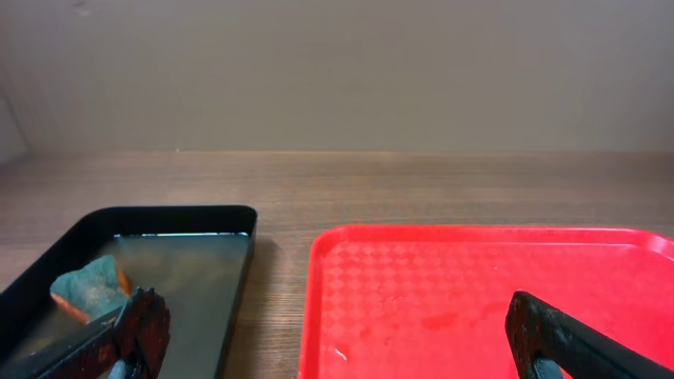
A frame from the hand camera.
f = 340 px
<question>Estimate depth: the point at (213, 157). (in inches) A rough figure will do. Return JSON.</question>
<answer>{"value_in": 23}</answer>
<question>What's the spatial distance between the point at (608, 204) and the point at (469, 187)? (in inches) A rough figure will do. Return JSON.</question>
<answer>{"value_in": 8}</answer>
<question>how far is the point at (651, 324) from the point at (213, 157) in real life
(in inches) A rough figure will do. Return JSON.</question>
<answer>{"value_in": 24}</answer>
<question>Find the real distance, not the image one, between the point at (44, 238) and the point at (300, 328). (in inches) A rough figure will do. Return JSON.</question>
<answer>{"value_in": 13}</answer>
<question>Estimate depth: the point at (469, 187). (in inches) A rough figure will do. Return JSON.</question>
<answer>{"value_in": 20}</answer>
<question>Looking at this photo, is the point at (608, 204) or the point at (300, 328) farther from where the picture was taken? Return JSON.</question>
<answer>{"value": "point at (608, 204)"}</answer>
<question>Say the depth of the point at (507, 40). (in inches) A rough figure will do. Return JSON.</question>
<answer>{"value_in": 21}</answer>
<question>Estimate the distance between the camera and the point at (44, 238). (in inches) A rough figure will do. Return JSON.</question>
<answer>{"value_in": 15}</answer>
